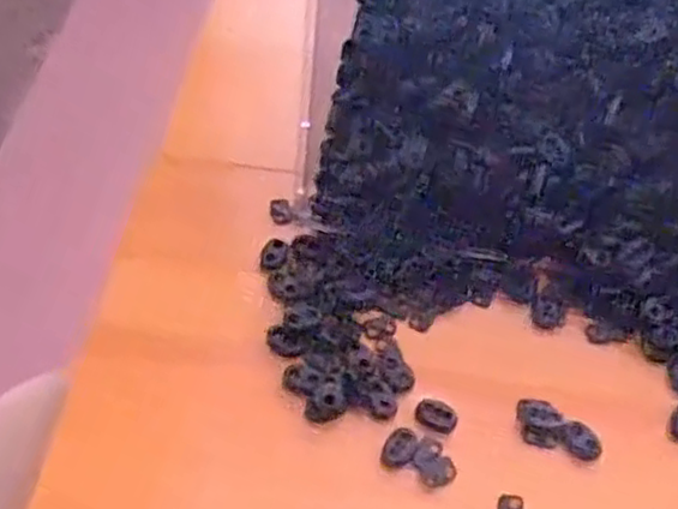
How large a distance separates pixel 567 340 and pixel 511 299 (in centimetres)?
3.8

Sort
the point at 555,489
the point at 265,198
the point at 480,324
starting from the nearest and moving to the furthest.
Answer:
the point at 555,489 < the point at 480,324 < the point at 265,198

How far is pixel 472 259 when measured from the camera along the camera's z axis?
1.572 ft

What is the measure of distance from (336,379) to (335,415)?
0.063 ft

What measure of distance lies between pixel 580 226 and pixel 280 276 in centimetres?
17.5

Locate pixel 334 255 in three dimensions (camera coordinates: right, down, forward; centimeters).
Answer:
(-0.3, 0.0, 47.9)

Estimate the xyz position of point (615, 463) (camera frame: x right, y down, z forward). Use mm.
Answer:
(141, 107, 425)

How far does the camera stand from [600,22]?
0.49 metres

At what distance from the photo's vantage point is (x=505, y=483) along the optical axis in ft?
1.36

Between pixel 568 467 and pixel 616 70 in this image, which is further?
pixel 616 70

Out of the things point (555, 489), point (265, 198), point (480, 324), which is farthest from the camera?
point (265, 198)

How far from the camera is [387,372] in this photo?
445mm

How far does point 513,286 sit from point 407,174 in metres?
0.09

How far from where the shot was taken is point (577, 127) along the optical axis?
48.2cm

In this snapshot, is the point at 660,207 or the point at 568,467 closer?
the point at 568,467

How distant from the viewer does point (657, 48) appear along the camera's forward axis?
481 millimetres

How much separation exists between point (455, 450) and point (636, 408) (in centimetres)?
10.4

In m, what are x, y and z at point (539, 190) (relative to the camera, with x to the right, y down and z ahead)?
(0.116, -0.037, 0.481)

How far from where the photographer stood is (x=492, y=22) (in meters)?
0.49

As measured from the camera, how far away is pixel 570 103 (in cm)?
48.4

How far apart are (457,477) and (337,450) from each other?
0.202 feet

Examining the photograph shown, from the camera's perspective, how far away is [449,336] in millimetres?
464
